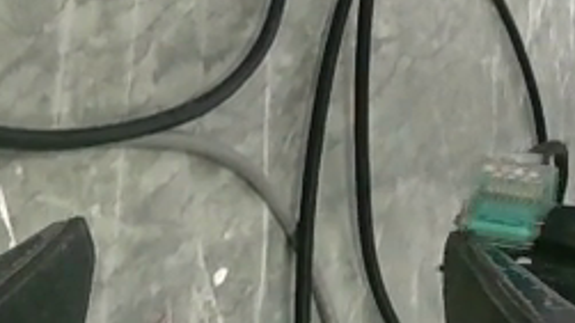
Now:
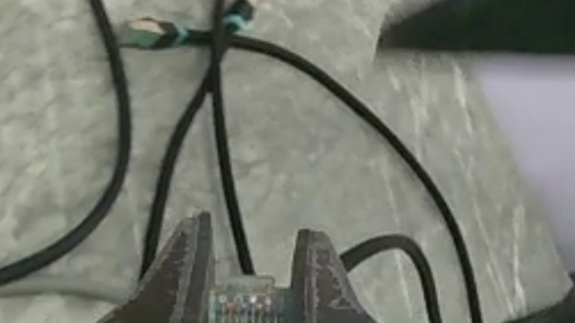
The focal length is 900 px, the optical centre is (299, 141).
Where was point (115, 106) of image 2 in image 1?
out of view
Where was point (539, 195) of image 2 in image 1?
out of view
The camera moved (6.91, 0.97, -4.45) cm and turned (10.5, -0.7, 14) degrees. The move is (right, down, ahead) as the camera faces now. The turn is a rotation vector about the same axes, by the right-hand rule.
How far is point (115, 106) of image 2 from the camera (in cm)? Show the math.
Match in image 1: out of view, so can't triangulate
Depth by eye ≈ 42.8 cm
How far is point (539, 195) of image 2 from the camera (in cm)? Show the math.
Match in image 1: out of view, so can't triangulate
Depth by eye ≈ 83.8 cm
